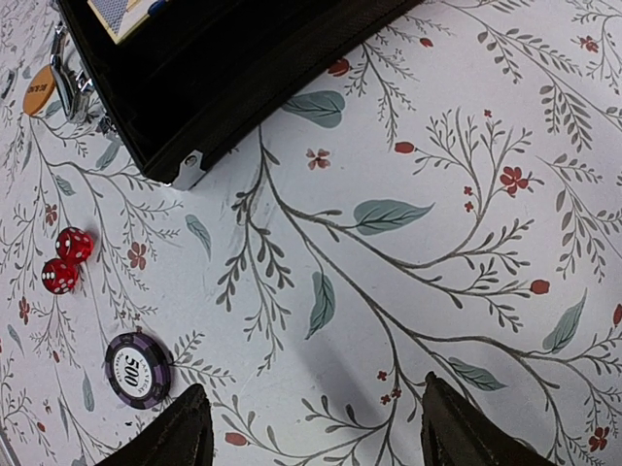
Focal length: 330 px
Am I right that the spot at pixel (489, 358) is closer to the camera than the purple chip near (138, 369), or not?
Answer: yes
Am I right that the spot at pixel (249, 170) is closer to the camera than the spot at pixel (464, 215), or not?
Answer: no
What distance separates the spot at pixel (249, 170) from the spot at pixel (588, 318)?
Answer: 0.171 m
